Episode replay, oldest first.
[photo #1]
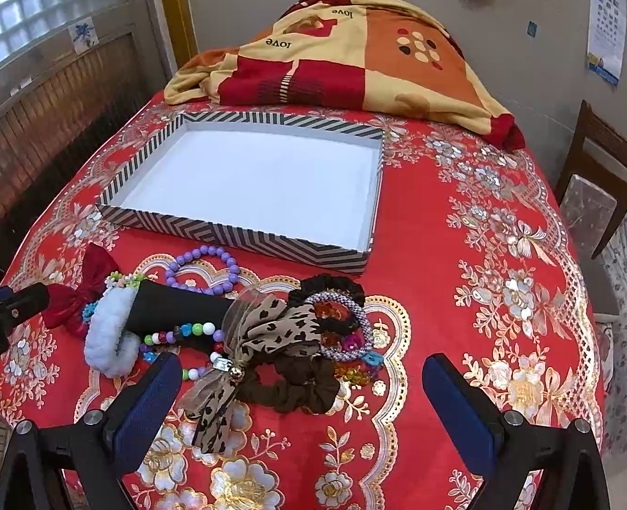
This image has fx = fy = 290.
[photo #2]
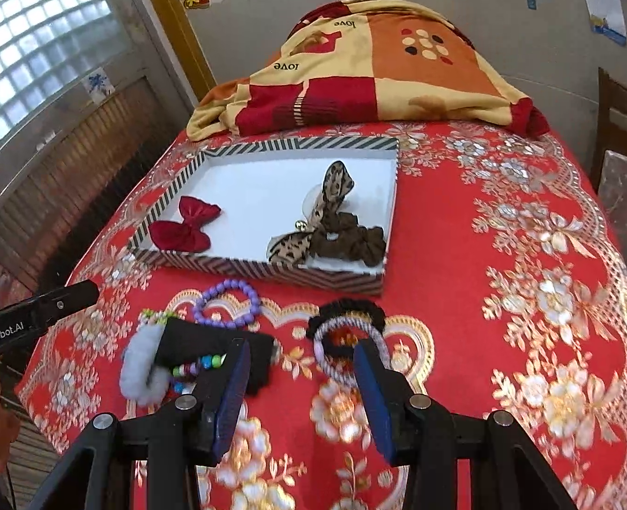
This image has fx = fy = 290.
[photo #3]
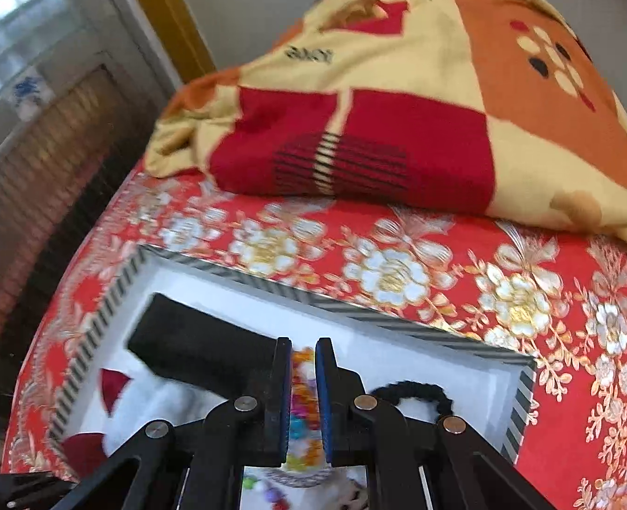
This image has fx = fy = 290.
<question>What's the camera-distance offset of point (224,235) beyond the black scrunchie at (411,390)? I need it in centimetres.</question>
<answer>11.8 centimeters</answer>
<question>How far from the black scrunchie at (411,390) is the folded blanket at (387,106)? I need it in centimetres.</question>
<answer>22.6 centimeters</answer>
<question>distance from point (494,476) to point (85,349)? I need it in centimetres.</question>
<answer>29.5 centimeters</answer>
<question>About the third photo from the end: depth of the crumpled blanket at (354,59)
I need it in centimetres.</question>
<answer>46.4 centimeters</answer>
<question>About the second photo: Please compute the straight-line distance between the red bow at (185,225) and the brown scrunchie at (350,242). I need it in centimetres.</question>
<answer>21.4 centimeters</answer>
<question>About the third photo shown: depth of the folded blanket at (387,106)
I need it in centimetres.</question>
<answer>22.6 centimeters</answer>
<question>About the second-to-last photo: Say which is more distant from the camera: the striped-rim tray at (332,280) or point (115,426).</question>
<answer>The striped-rim tray at (332,280)</answer>
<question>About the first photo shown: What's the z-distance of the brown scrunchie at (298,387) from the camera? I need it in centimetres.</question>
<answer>19.0 centimeters</answer>
